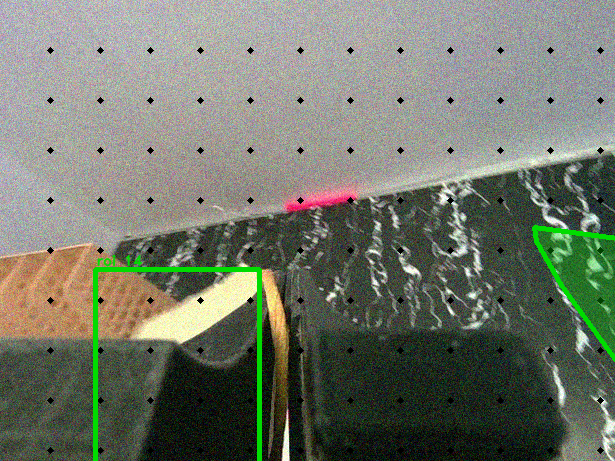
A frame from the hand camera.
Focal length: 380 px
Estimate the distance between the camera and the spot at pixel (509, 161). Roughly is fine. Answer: about 65 centimeters
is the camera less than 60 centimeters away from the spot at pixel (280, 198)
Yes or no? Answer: no
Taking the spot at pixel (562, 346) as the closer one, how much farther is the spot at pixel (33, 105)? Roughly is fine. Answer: about 25 centimeters
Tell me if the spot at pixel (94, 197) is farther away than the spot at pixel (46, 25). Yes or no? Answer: yes
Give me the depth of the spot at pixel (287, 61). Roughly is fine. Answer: about 58 centimeters
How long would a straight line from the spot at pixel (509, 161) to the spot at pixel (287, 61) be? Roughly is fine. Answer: about 41 centimeters
